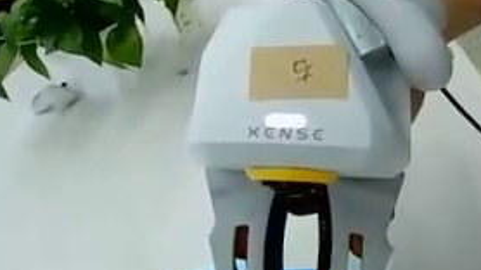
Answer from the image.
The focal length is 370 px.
the small beige label at (312, 71) → the potted plant at (78, 7) length (meters): 0.51
the potted plant at (78, 7) depth (from camera) (meters): 0.42
viewer distance to the small beige label at (312, 71) (meters): 0.09
